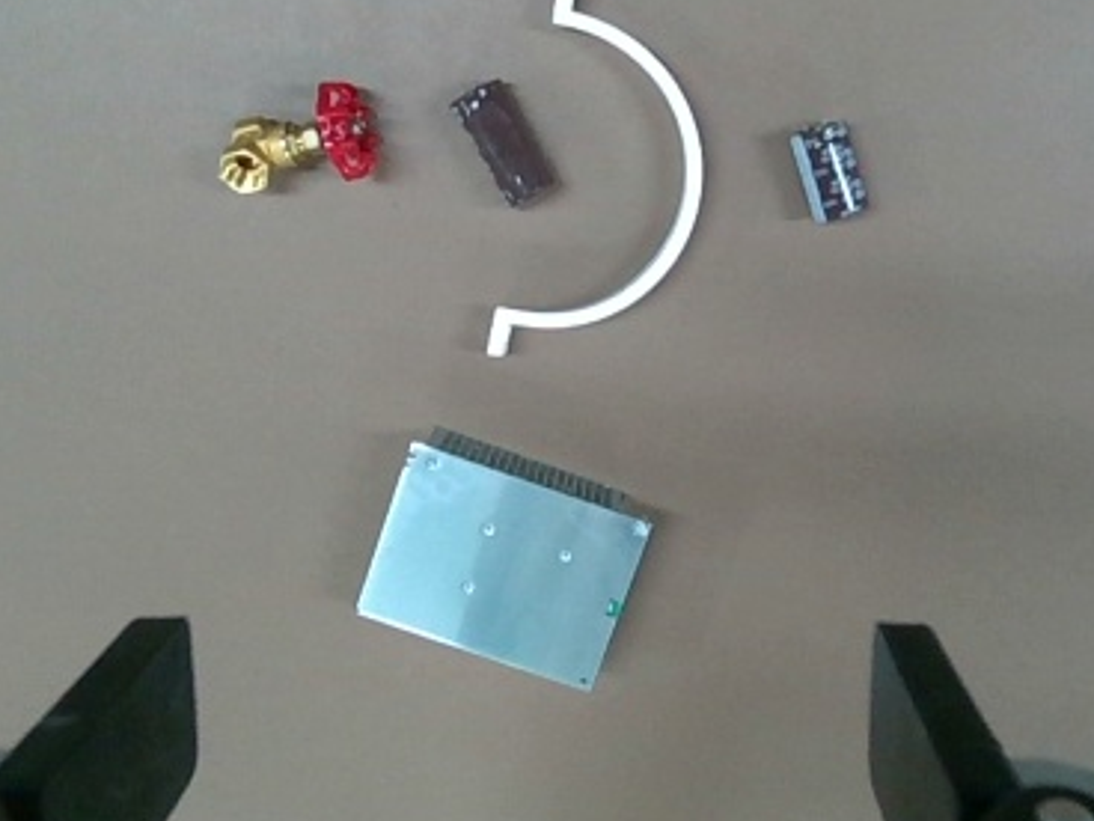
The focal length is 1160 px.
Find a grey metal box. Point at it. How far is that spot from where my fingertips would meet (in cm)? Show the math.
Where the fingertips would meet: at (531, 686), depth ≈ 16.4 cm
Grey metal box: at (506, 566), depth ≈ 59.4 cm
Ahead = object depth - fingertip depth = 59.4 - 16.4 = 43.0 cm
Right of the fingertips ≈ -4.0 cm
Down from the fingertips ≈ 10.1 cm
Total distance = √(ahead² + right² + down²) = √(43.0² + (-4.0)² + 10.1²) = 44.4 cm
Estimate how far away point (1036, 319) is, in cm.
61.2
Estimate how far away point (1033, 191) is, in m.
0.604
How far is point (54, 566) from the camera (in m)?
0.633
